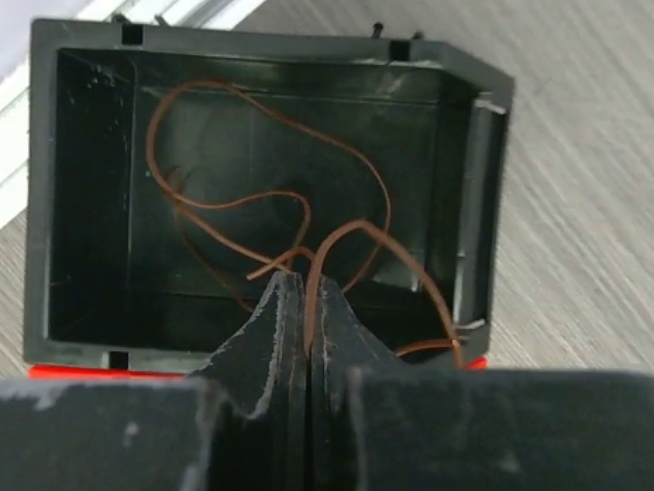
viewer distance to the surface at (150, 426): 33 millimetres
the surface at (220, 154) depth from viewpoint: 260 millimetres
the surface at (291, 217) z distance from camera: 265 millimetres
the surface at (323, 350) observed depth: 96 millimetres
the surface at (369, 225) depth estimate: 265 millimetres
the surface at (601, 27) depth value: 256 millimetres
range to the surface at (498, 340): 275 millimetres
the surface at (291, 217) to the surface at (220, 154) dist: 45 millimetres
